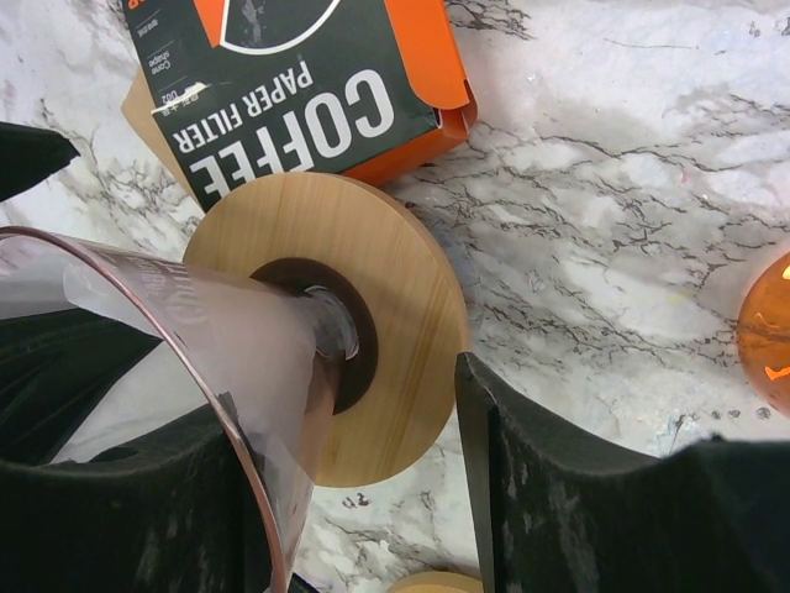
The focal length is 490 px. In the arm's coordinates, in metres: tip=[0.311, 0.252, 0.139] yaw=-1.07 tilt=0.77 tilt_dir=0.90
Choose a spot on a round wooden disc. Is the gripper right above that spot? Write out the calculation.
Round wooden disc: at (336, 221)
Spot straight below the gripper: (399, 349)
Offset right in the image ≈ -0.021 m
Offset up in the image ≈ 0.043 m
Image right, in the arm's axes = (cos(yaw), sin(yaw)) = (cos(-1.07), sin(-1.07)) = (0.480, -0.877)
Image up, in the arm's axes = (-sin(yaw), cos(yaw)) = (0.877, 0.480)
Move = offset right × image right + offset up × image up = -0.021 × (0.480, -0.877) + 0.043 × (0.877, 0.480) = (0.028, 0.039) m
New position = tip + move = (0.311, 0.252) + (0.028, 0.039) = (0.339, 0.291) m
Length of the move = √(0.028² + 0.039²) = 0.048 m
Lined up (within 0.02 m)? 0.048 ≥ 0.02, so no
